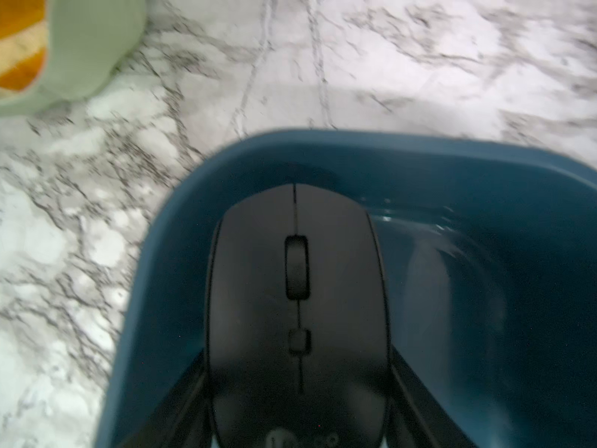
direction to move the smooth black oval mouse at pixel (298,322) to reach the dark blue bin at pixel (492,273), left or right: right
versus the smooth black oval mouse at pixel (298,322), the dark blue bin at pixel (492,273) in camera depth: farther
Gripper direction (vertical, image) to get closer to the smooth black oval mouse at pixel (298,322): up.
